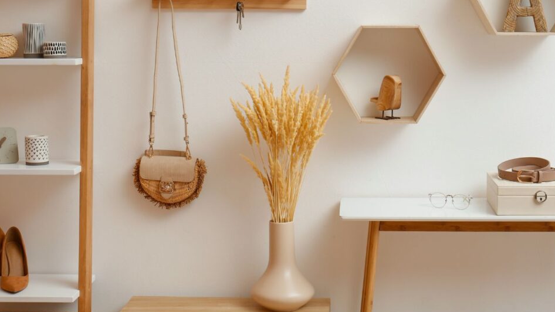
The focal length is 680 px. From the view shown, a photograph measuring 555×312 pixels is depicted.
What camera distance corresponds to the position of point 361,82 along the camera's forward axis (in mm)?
2686

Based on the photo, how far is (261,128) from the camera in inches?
98.4

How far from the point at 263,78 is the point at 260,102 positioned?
0.28 m

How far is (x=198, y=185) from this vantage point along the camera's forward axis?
2.70 metres

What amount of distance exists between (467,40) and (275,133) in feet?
2.77

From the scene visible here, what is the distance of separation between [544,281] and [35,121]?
2.15 m

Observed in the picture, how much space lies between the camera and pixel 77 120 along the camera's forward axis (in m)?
2.76

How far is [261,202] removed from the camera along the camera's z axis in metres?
2.77

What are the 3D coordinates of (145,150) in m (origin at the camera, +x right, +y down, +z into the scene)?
(-0.53, -0.02, 2.76)

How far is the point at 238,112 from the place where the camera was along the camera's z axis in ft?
8.17

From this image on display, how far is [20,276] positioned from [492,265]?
6.09ft

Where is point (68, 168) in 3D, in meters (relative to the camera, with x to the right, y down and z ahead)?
(-0.78, 0.05, 2.54)

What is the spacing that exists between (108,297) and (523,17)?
1.99 metres

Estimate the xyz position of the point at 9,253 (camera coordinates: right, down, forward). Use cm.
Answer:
(-106, 39, 271)

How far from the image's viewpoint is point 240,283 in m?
2.80

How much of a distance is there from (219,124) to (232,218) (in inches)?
15.2

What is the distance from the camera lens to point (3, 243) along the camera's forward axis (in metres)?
2.65

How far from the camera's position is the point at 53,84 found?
9.05ft
